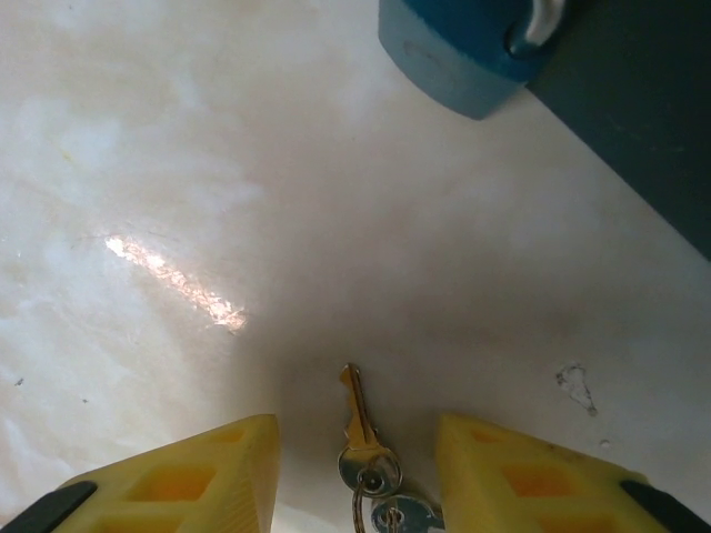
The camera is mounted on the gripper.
[request] Depth comparison between the padlock near (467, 57) and point (586, 406): which is farther?
[reply] Point (586, 406)
[request] Give me the range from the camera to the key near (353, 405).
[reply] Approx. 9.3 cm
[request] Next, the distance between the padlock near (467, 57) and the key near (353, 405).
[reply] Approx. 6.9 cm
[request] Depth estimate for point (369, 127), please.
[reply] Approx. 8.2 cm
[request] I'm checking: point (489, 441) further than 6 cm from the camera?
[reply] Yes
[request] For this image, determine the depth of point (431, 218).
[reply] Approx. 8.5 cm
[request] depth of point (489, 426)
[reply] Approx. 8.3 cm
[request] Give the depth of point (361, 290) relative to the camera.
[reply] Approx. 8.9 cm
